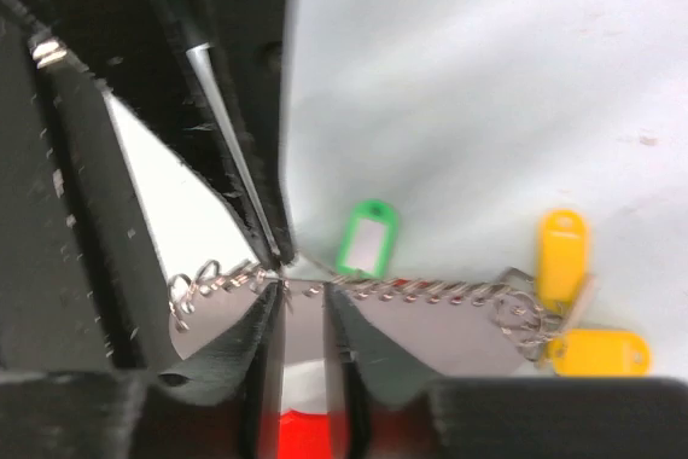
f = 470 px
Which half of a non-mirrored copy of this photo contains the yellow tag at (587, 352), left or right? right
Is nudging the yellow tag at (587, 352) to the right in the camera frame the way to close the gap between it and the gripper? no
